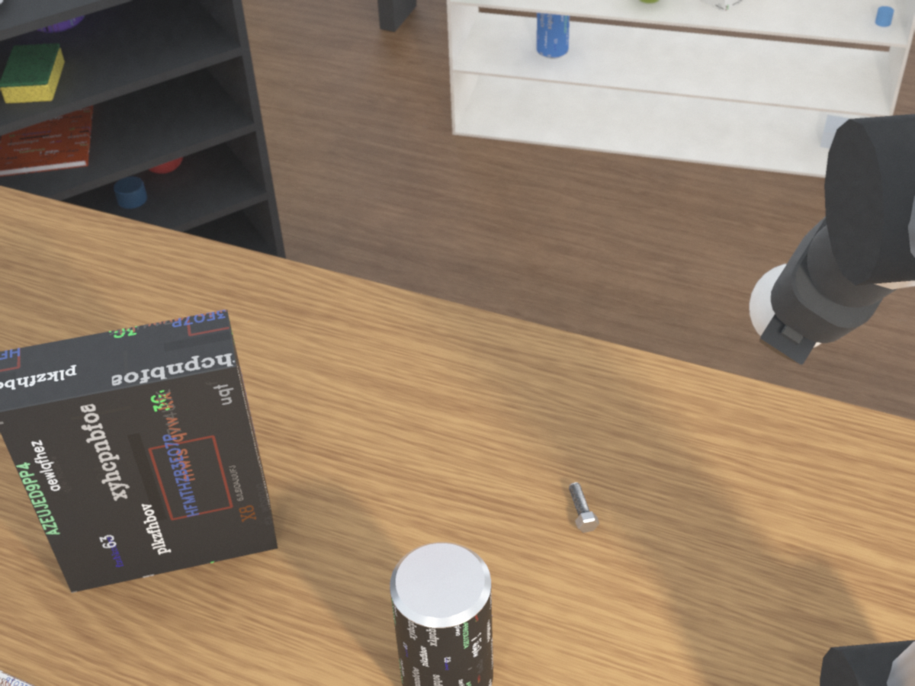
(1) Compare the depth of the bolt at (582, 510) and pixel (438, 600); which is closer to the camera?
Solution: pixel (438, 600)
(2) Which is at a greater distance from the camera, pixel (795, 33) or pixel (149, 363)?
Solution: pixel (795, 33)
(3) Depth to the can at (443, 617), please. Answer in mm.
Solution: 786 mm
